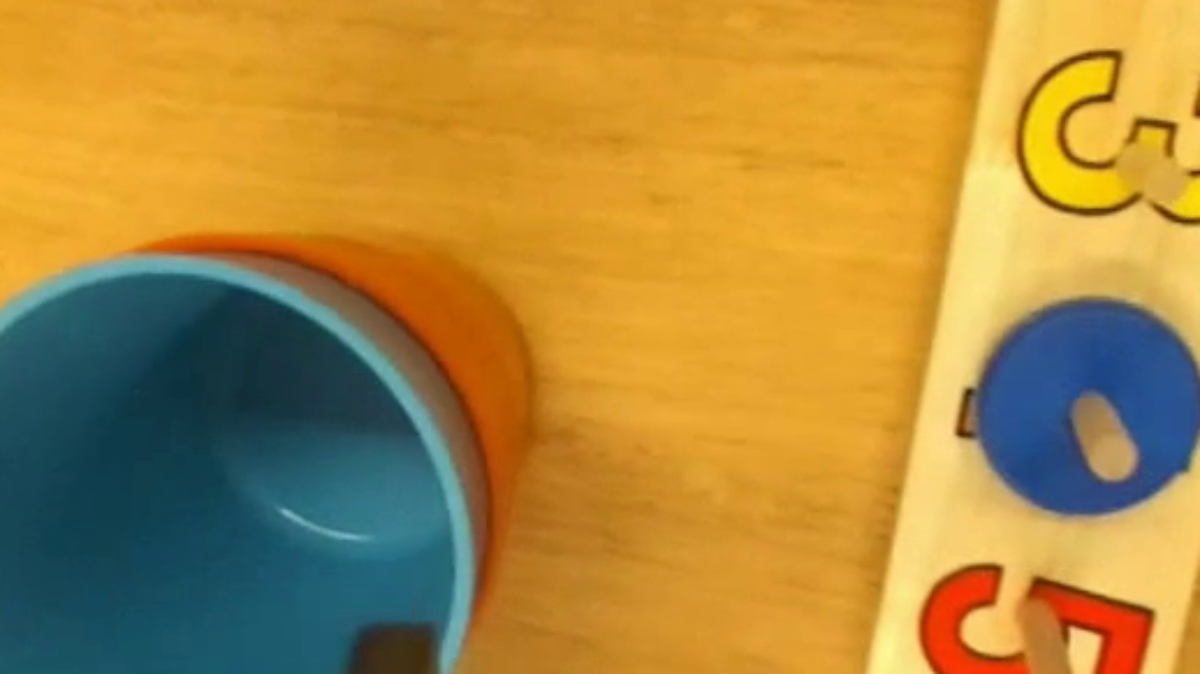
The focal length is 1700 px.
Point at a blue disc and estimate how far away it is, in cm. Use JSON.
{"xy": [1087, 343], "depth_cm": 28.9}
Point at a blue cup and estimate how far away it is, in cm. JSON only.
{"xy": [200, 459], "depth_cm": 32.5}
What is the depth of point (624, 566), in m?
0.33
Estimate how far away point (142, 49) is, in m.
0.32
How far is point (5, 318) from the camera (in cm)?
22.3
